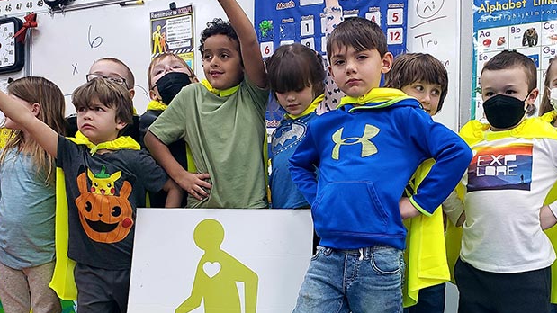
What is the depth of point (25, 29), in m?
3.662
